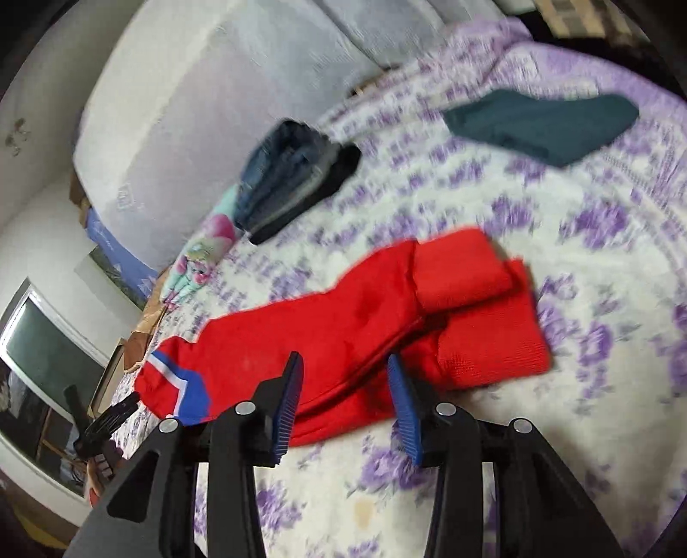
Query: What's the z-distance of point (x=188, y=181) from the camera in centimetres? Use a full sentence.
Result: The depth of point (x=188, y=181) is 87.4 cm.
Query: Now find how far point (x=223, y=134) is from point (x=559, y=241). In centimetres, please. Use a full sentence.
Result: distance from point (x=559, y=241) to point (x=223, y=134) is roughly 99.4 cm
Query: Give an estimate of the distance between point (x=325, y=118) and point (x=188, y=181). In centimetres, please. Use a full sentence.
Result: The direct distance between point (x=325, y=118) and point (x=188, y=181) works out to 63.4 cm.
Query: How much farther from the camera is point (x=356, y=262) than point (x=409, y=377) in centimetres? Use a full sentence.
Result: The extra depth of point (x=356, y=262) over point (x=409, y=377) is 16.6 cm.
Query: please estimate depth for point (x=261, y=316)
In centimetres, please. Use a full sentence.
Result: Point (x=261, y=316) has a depth from the camera of 29.5 cm.
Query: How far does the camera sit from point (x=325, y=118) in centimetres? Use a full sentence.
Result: Point (x=325, y=118) has a depth from the camera of 63.1 cm.
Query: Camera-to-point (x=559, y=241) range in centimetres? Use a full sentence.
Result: Looking through the camera, point (x=559, y=241) is about 12.0 cm away.
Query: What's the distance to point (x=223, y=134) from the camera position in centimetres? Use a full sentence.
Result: Looking through the camera, point (x=223, y=134) is about 74.5 cm away.
